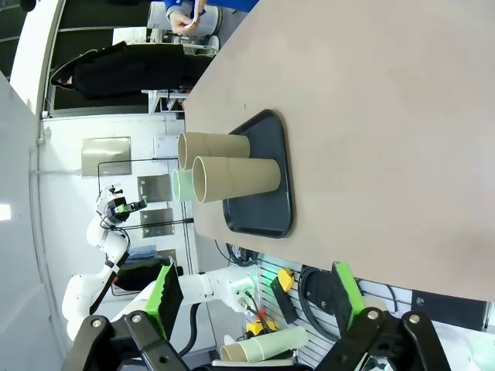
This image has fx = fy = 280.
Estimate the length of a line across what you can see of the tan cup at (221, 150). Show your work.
True span ≈ 16.9 cm
Edge pixels: (178, 150), (250, 150)
Span in the image = 250 − 178 = 72 px
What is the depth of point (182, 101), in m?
3.41
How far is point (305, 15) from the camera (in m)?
0.42
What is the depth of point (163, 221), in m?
4.22
